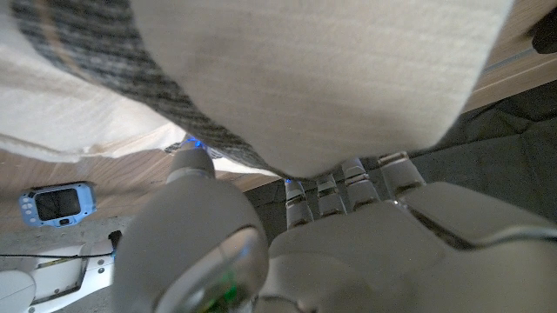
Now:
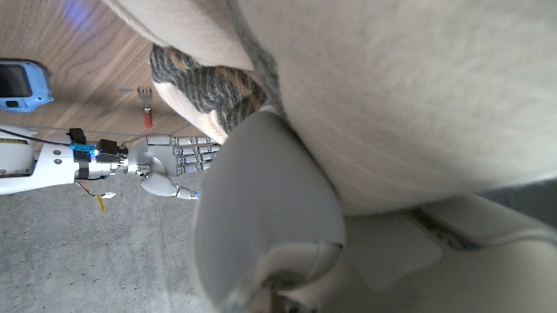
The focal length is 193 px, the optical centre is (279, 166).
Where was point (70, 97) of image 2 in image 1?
[109, 193]
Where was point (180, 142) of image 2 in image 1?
hidden
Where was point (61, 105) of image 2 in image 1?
[101, 198]
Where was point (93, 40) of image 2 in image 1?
[131, 164]
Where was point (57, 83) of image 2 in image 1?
[100, 188]
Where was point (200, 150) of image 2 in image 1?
hidden
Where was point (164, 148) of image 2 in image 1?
hidden
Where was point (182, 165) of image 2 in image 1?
hidden
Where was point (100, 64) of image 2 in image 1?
[136, 173]
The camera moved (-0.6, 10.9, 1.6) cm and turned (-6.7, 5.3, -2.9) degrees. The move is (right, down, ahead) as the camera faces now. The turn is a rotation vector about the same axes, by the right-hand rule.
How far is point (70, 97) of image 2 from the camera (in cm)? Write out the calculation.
Same point in image 1: (109, 193)
Lens distortion: small, but non-square pixels can throw off triangulation
Estimated depth ≈ 37.6 cm
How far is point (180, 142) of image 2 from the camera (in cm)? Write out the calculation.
Same point in image 1: hidden, so can't triangulate
Estimated depth ≈ 43.6 cm
